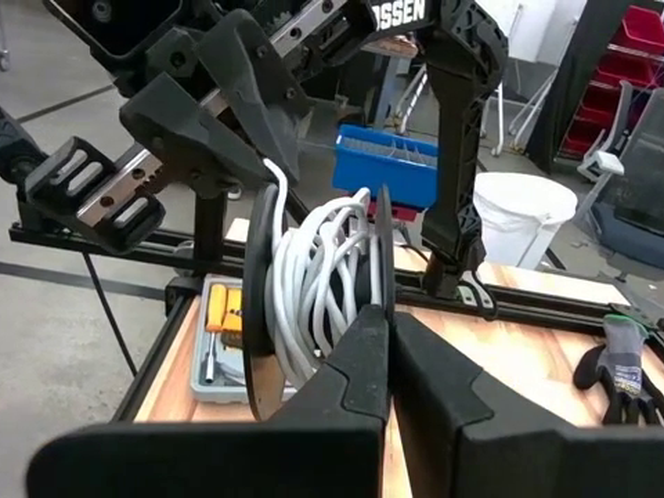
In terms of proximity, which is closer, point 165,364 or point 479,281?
point 165,364

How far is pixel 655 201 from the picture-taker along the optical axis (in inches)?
79.26

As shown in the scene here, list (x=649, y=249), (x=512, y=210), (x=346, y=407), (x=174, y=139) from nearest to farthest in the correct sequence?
(x=346, y=407) → (x=174, y=139) → (x=512, y=210) → (x=649, y=249)

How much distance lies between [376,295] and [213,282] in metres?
0.53

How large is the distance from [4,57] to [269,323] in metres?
4.71

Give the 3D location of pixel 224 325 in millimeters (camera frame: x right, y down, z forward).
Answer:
(-129, 93, 543)

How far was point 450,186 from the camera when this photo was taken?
586mm

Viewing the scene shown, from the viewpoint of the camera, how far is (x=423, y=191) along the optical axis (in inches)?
78.81

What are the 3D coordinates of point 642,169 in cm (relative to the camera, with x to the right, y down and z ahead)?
(143.4, -36.8, 200.5)

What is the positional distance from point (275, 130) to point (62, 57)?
5199 mm

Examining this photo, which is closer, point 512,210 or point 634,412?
point 634,412

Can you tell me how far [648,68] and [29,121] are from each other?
4789 millimetres

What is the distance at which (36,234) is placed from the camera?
643 millimetres

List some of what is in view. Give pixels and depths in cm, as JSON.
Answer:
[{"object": "black reel", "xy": [259, 292], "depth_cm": 11.4}, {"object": "white turns", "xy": [318, 278], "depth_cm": 11.6}]

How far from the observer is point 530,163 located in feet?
13.97

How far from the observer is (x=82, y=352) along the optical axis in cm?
145.3

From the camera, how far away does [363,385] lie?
67 mm

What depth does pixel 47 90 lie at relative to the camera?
11.372ft
